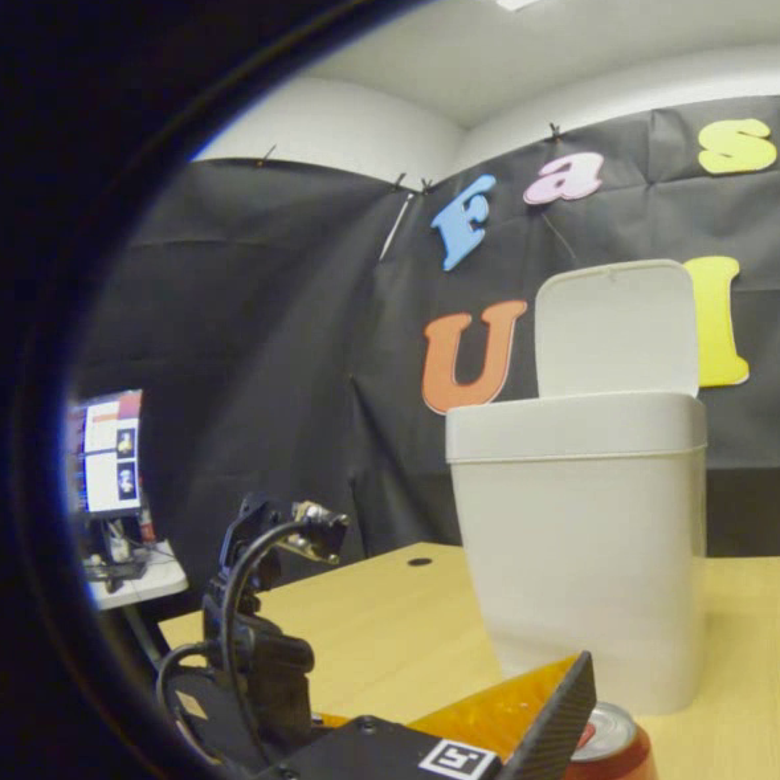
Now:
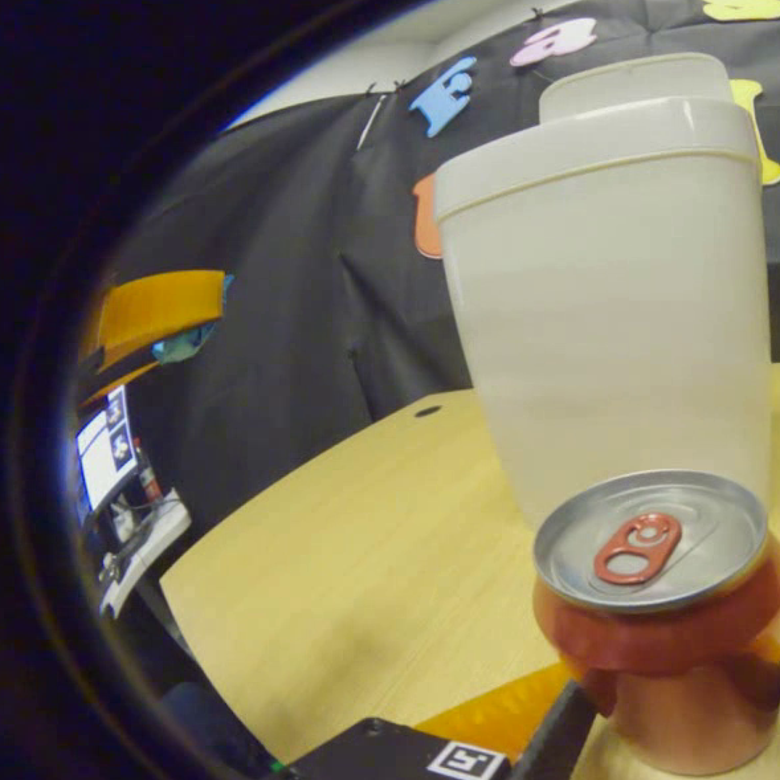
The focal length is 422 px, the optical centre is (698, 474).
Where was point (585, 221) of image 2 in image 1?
[559, 504]
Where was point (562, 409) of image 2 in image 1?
[539, 631]
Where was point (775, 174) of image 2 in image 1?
[742, 373]
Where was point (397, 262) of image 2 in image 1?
[404, 407]
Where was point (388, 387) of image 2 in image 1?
[383, 525]
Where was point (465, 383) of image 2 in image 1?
[454, 538]
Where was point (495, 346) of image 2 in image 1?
[492, 579]
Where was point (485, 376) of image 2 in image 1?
[483, 597]
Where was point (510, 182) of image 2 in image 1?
[504, 453]
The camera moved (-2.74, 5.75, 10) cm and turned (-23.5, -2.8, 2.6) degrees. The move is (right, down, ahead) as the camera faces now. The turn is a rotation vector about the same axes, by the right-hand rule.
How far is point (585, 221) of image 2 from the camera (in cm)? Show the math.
Same point in image 1: (559, 504)
Lens distortion: too large to triangulate
Depth ≈ 17.3 cm
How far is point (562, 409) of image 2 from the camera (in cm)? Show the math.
Same point in image 1: (539, 631)
Lens distortion: too large to triangulate
Depth ≈ 23.4 cm
